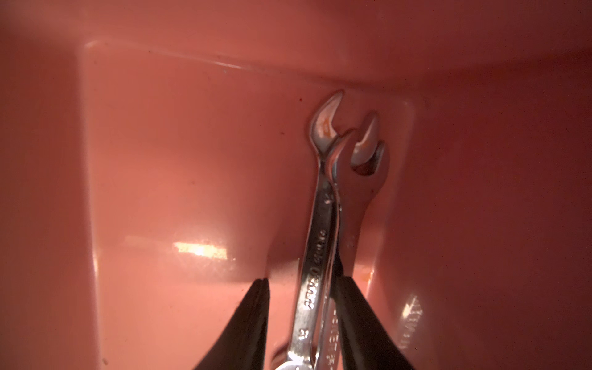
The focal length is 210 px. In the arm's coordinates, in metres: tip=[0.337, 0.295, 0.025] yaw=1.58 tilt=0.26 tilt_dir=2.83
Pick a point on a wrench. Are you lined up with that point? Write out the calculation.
Wrench: pixel (315, 276)
Where the gripper would land: (295, 292)
Offset right in the picture ≈ 0.009 m
Offset up in the picture ≈ 0.008 m
Picture right, in the arm's axes = (cos(yaw), sin(yaw)) = (cos(1.58), sin(1.58)) = (-0.009, 1.000)
Picture up, in the arm's axes = (-sin(yaw), cos(yaw)) = (-1.000, -0.009)
Move = offset right × picture right + offset up × picture up = 0.009 × (-0.009, 1.000) + 0.008 × (-1.000, -0.009) = (-0.008, 0.009) m
Target = tip + move = (0.337, 0.295) + (-0.008, 0.009) = (0.329, 0.304) m
Length of the move = √((-0.008)² + 0.009²) = 0.012 m
Lined up (within 0.02 m)? 0.012 < 0.02, so yes
